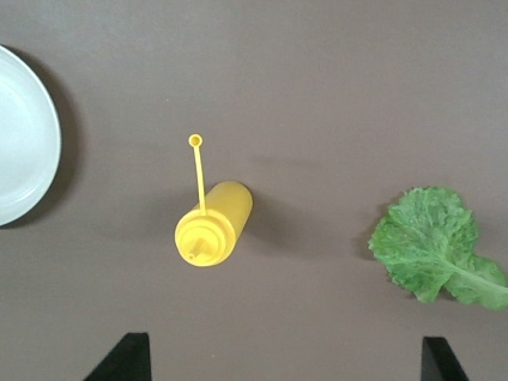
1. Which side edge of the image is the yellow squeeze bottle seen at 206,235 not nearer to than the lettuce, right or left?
Right.
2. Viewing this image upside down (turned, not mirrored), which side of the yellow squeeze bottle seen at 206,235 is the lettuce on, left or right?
Left.
